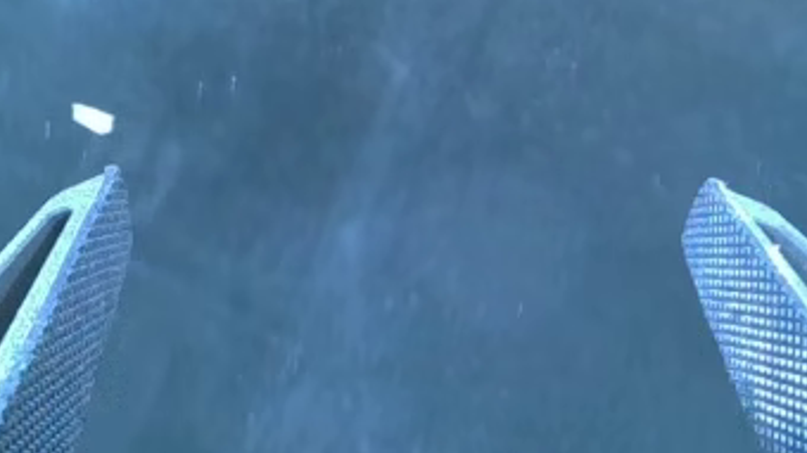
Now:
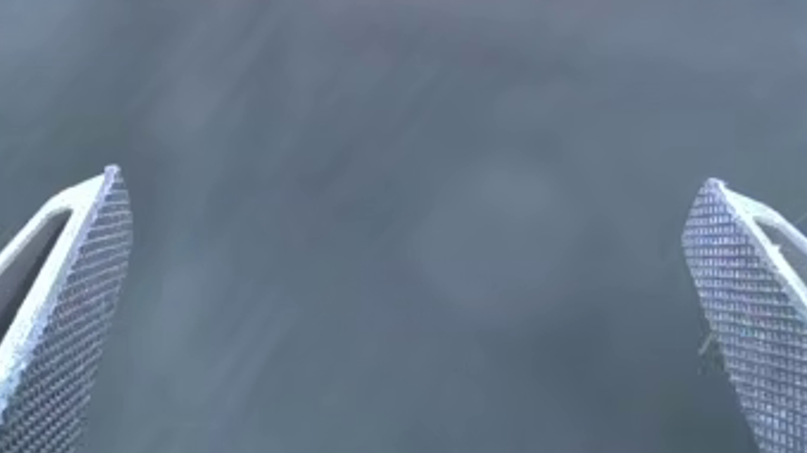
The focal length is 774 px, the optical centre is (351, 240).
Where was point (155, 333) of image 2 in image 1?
[332, 253]
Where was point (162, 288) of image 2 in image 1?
[345, 215]
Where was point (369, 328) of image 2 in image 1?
[512, 295]
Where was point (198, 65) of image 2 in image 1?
[416, 3]
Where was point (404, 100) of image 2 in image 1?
[600, 85]
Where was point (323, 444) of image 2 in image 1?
[450, 384]
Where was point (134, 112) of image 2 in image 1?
[350, 39]
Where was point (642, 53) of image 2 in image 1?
out of view
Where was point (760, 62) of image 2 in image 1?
out of view
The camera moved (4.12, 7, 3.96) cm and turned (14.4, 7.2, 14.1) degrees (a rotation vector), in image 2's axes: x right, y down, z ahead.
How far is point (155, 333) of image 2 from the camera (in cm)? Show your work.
In image 1: (332, 253)
Lens distortion: small
With the camera's turn undone = (332, 253) rotated by (-14.4, -7.2, -14.1) degrees = (260, 469)
Disparity in y = 469 - 333 = 136 px
Pixels from centre = 469 - 240 = 229 px
Depth = (focal length × move down - pixels from centre × move ahead) / disparity = (774 × 7 - 229 × 3.96) / 136 = (5418 - 906.84) / 136 = 4511.16 / 136 = 33.2 cm
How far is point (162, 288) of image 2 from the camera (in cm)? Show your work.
In image 1: (345, 215)
Lens distortion: small
With the camera's turn undone = (345, 215) rotated by (-14.4, -7.2, -14.1) degrees = (265, 426)
Disparity in y = 426 - 288 = 138 px
Pixels from centre = 426 - 240 = 186 px
Depth = (focal length × move down - pixels from centre × move ahead) / disparity = (774 × 7 - 186 × 3.96) / 138 = (5418 - 736.56) / 138 = 4681.44 / 138 = 33.9 cm
